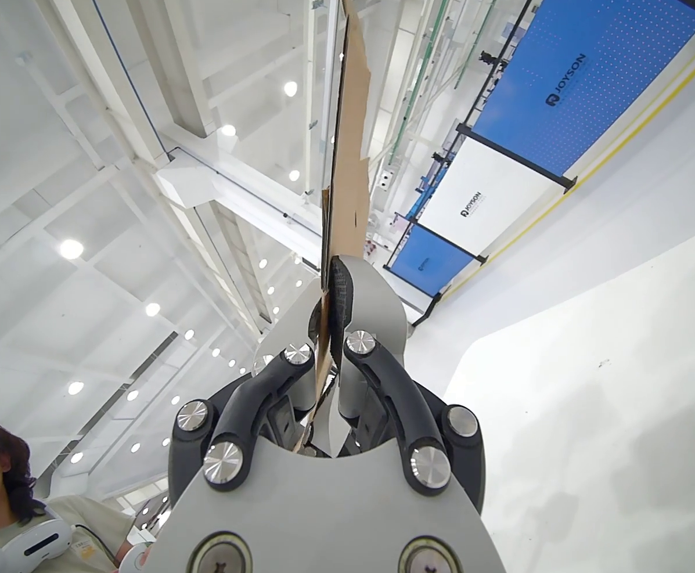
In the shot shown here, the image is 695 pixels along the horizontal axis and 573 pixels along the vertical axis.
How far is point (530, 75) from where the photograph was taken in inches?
72.42

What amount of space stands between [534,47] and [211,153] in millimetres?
2955

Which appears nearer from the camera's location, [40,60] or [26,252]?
[40,60]

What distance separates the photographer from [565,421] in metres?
0.298

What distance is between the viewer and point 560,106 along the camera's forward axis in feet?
6.190

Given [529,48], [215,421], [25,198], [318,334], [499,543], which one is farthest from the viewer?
[25,198]

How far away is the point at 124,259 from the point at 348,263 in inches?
167.30

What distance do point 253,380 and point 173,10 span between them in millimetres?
3141

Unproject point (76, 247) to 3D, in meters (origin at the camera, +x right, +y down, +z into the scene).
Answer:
(-2.903, -0.410, 2.743)

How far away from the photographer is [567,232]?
6.714 feet

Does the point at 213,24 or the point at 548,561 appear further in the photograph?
the point at 213,24

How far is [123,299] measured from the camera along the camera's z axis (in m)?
3.509

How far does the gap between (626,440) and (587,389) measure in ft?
0.253

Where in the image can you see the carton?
[350, 148]

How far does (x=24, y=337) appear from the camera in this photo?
263.9 cm

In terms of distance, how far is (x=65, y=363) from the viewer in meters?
3.148

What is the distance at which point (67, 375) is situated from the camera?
10.592 ft

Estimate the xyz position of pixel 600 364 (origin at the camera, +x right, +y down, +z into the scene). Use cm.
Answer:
(27.1, 8.6, 29.4)
